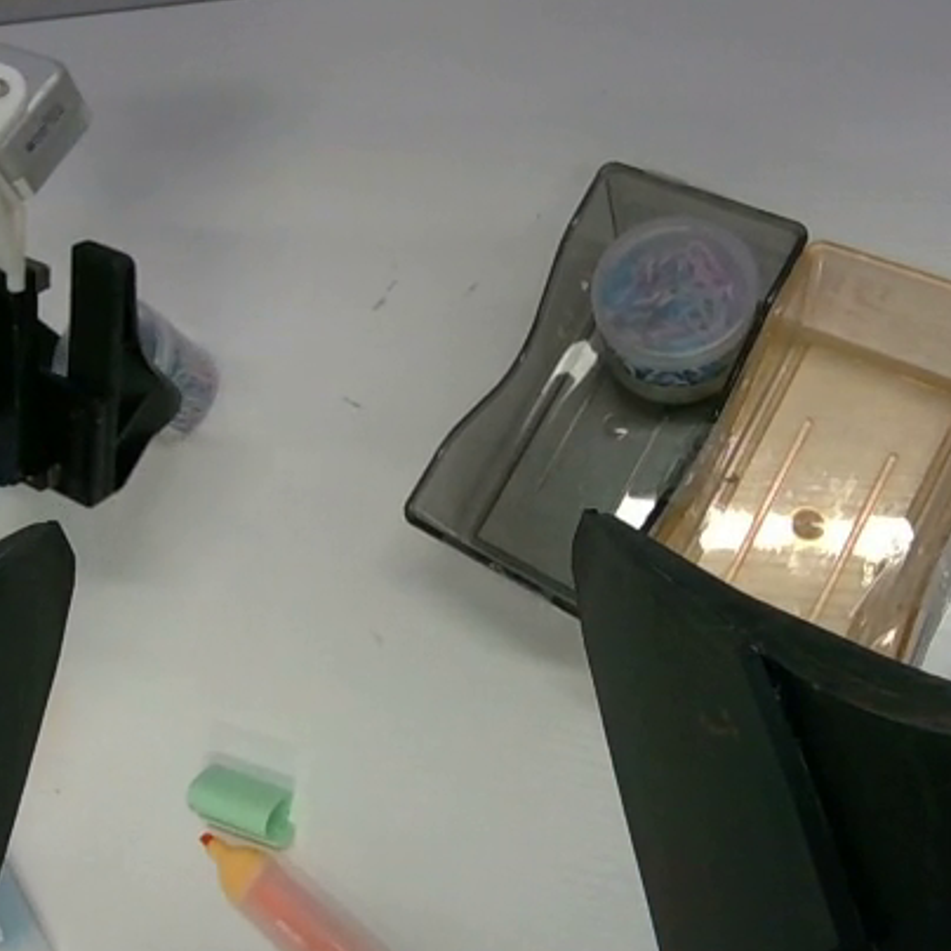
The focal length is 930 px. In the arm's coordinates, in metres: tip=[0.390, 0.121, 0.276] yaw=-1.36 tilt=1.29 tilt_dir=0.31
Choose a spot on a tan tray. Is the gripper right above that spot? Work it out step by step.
Tan tray: pixel (890, 377)
Spot straight below the gripper: (556, 698)
Error right in the picture: about 0.141 m
Error up in the picture: about 0.112 m
Picture right, in the arm's axes = (cos(yaw), sin(yaw)) = (cos(-1.36), sin(-1.36)) = (0.209, -0.978)
Picture up, in the arm's axes = (-sin(yaw), cos(yaw)) = (0.978, 0.209)
Move = error right * picture right + error up * picture up = 0.141 * (0.209, -0.978) + 0.112 * (0.978, 0.209) = (0.139, -0.114) m
Target = tip + move = (0.390, 0.121) + (0.139, -0.114) = (0.529, 0.007) m
Distance to move = sqrt(0.139^2 + (-0.114)^2) = 0.180 m
Lined up (within 0.02 m)? 0.180 >= 0.02, so no
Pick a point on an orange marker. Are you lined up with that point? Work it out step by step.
Orange marker: pixel (278, 900)
Spot straight below the gripper: (556, 698)
Error right in the picture: about -0.115 m
Error up in the picture: about -0.072 m
Picture right, in the arm's axes = (cos(yaw), sin(yaw)) = (cos(-1.36), sin(-1.36)) = (0.209, -0.978)
Picture up, in the arm's axes = (-sin(yaw), cos(yaw)) = (0.978, 0.209)
Move = error right * picture right + error up * picture up = -0.115 * (0.209, -0.978) + (-0.072) * (0.978, 0.209) = (-0.094, 0.097) m
Target = tip + move = (0.390, 0.121) + (-0.094, 0.097) = (0.296, 0.218) m
Distance to move = sqrt((-0.094)^2 + 0.097^2) = 0.135 m
Lined up (within 0.02 m)? 0.135 >= 0.02, so no
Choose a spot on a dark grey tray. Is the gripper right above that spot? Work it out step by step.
Dark grey tray: pixel (561, 446)
Spot straight below the gripper: (556, 698)
Error right in the picture: about 0.013 m
Error up in the picture: about 0.102 m
Picture right, in the arm's axes = (cos(yaw), sin(yaw)) = (cos(-1.36), sin(-1.36)) = (0.209, -0.978)
Picture up, in the arm's axes = (-sin(yaw), cos(yaw)) = (0.978, 0.209)
Move = error right * picture right + error up * picture up = 0.013 * (0.209, -0.978) + 0.102 * (0.978, 0.209) = (0.102, 0.009) m
Target = tip + move = (0.390, 0.121) + (0.102, 0.009) = (0.492, 0.130) m
Distance to move = sqrt(0.102^2 + 0.009^2) = 0.102 m
Lined up (within 0.02 m)? 0.102 >= 0.02, so no
